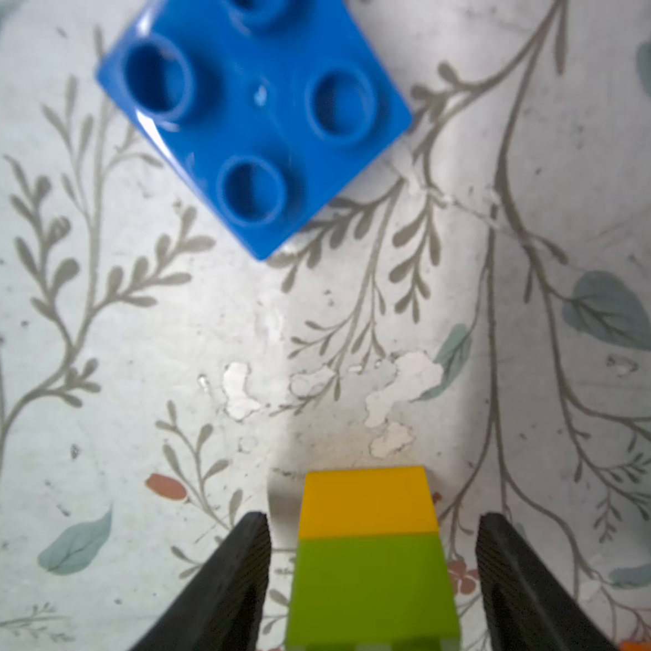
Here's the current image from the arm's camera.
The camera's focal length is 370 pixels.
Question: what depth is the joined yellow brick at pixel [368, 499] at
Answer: About 91 millimetres.

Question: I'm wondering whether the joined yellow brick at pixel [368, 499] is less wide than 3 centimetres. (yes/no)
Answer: Yes.

